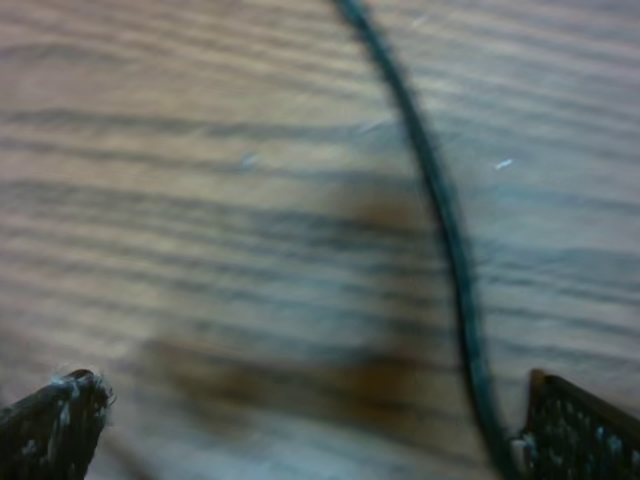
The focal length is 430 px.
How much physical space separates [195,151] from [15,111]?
2.29 inches

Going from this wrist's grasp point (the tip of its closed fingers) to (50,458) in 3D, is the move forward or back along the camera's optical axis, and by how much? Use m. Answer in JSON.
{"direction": "back", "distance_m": 0.019}

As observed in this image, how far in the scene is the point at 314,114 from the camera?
4.38 inches

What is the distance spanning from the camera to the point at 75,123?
0.123 m

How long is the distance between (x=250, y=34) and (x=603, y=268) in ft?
0.347

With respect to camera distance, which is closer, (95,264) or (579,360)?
(579,360)

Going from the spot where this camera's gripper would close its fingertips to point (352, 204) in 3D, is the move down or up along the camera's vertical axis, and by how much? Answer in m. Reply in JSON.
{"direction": "up", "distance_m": 0.043}

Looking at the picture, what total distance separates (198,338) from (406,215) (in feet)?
0.205

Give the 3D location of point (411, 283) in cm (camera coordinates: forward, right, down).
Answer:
(10.6, 2.2, 1.1)

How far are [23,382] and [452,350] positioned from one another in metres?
0.118

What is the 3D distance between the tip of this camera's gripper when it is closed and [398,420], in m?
0.023

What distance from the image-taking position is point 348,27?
0.363 ft

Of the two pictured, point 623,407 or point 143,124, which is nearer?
point 623,407

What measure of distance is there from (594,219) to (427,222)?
1.50 inches

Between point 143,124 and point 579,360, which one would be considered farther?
point 143,124

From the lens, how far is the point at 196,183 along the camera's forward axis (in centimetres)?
11.6

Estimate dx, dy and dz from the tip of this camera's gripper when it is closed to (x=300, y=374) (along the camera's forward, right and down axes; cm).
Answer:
(1.4, -0.6, -0.1)

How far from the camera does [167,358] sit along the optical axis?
115 millimetres

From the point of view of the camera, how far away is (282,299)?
0.111 metres

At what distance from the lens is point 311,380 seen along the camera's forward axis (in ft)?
0.357

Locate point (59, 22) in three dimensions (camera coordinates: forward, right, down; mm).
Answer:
(125, -76, -63)

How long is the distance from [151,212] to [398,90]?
73mm

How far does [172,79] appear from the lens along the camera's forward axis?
0.388 ft

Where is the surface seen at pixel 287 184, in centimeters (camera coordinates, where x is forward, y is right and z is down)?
(11.2, -0.8, -1.4)

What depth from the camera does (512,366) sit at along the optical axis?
101mm
